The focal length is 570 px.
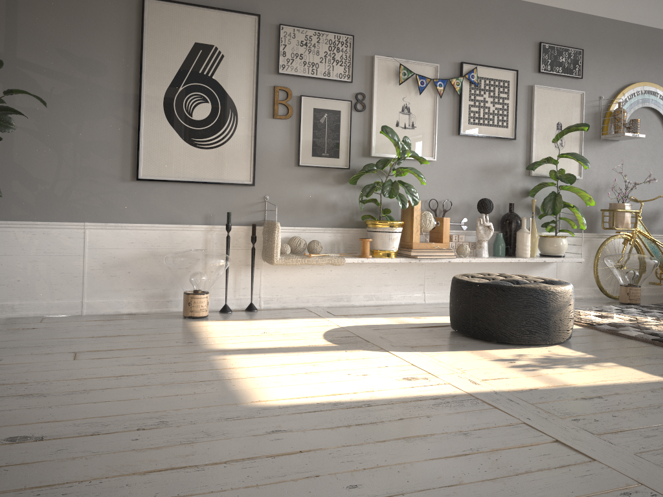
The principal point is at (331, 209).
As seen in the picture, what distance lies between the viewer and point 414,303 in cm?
461

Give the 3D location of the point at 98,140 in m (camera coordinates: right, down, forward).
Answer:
(-1.53, -0.45, 3.76)

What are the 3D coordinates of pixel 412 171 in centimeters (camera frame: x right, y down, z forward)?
(59, -28, 414)

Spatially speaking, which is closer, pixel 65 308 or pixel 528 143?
pixel 65 308

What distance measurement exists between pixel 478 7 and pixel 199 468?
14.4 ft

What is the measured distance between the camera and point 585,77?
17.4 ft

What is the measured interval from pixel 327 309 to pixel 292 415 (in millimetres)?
2204

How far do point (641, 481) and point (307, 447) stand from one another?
94cm

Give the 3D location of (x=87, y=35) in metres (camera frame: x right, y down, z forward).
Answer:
(-1.59, -1.13, 3.73)

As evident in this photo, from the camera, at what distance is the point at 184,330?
3.34 metres

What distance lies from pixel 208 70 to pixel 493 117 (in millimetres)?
2422

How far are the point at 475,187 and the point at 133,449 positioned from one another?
3747 mm

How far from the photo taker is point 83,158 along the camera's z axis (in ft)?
12.2

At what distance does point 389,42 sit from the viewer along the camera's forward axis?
4.54 m

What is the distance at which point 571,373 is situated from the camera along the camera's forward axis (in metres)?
2.69

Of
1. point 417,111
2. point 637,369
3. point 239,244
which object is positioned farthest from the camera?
point 417,111

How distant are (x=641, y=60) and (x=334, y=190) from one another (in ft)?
11.3

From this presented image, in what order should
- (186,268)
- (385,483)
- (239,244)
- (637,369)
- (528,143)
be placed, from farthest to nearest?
1. (528,143)
2. (239,244)
3. (186,268)
4. (637,369)
5. (385,483)

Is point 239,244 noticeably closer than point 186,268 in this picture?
No

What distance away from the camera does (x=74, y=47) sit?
3.70 meters

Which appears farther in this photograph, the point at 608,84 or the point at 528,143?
the point at 608,84

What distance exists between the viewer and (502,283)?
327 cm

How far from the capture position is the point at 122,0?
381 cm
